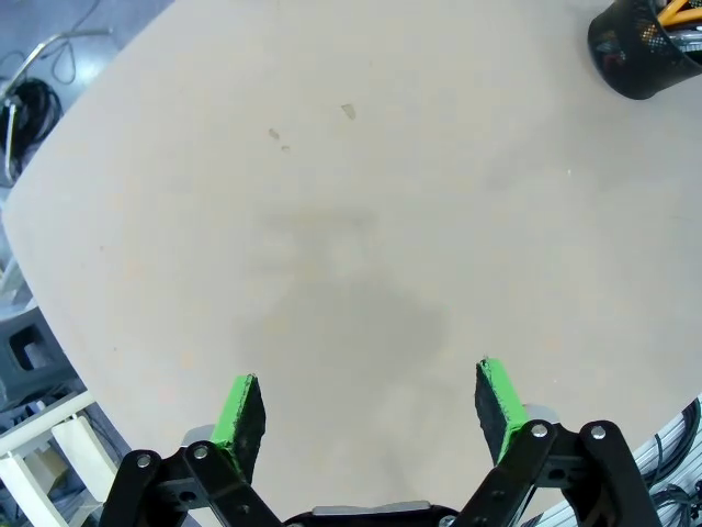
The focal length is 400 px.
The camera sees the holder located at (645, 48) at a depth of 18.1 cm.
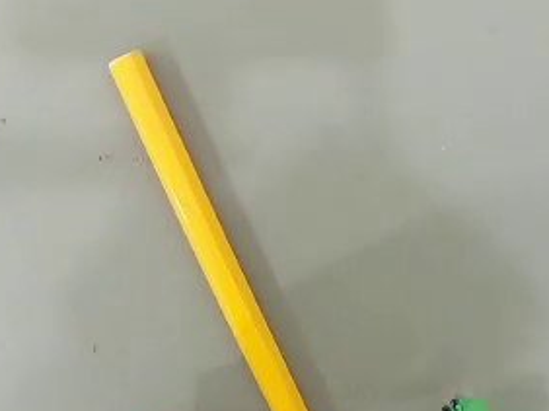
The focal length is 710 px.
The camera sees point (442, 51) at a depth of 14.1 cm.
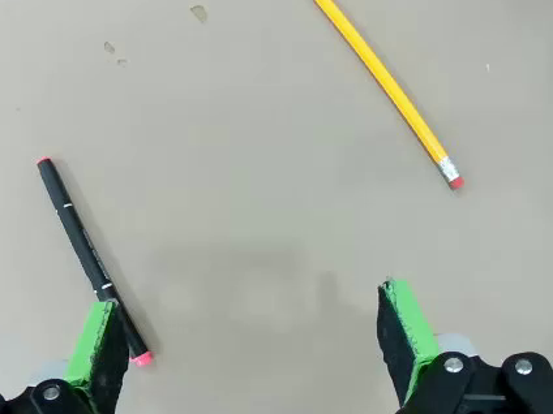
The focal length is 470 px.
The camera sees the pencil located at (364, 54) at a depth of 24.6 cm.
